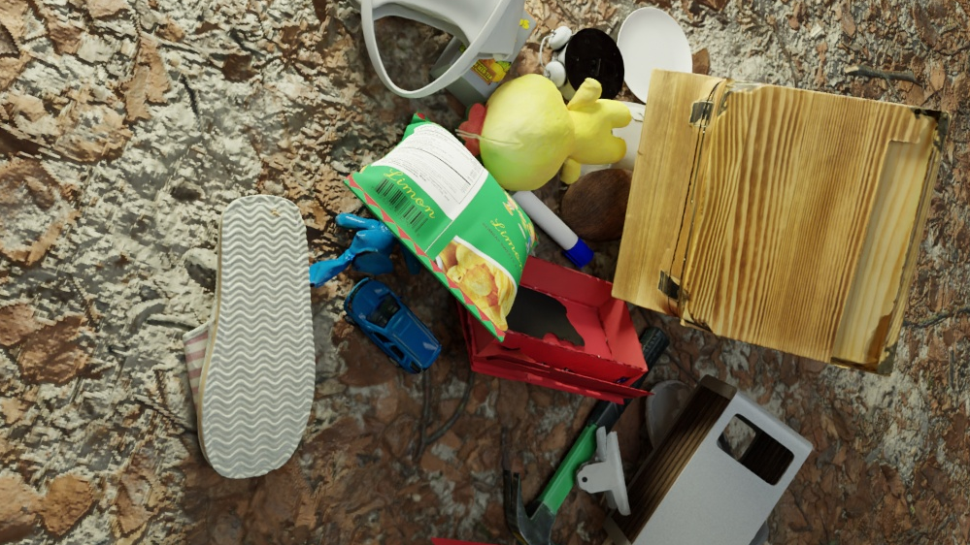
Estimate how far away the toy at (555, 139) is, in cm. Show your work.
Endpoints: (460, 126), (627, 126)
Real size ≈ 18.8 cm
Size in pixels = 627 - 460 = 167 px
Focal length ≈ 890 px
Distance = focal length · real size / size in pixels = 890 · 18.8 / 167 = 100.2 cm
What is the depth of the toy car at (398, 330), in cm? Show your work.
Endpoints: (353, 287), (431, 365)
Real size ≈ 11.6 cm
Size in pixels = √((431 - 353)² + (365 - 287)²) = 110 px
Distance = focal length · real size / size in pixels = 890 · 11.6 / 110 = 93.9 cm
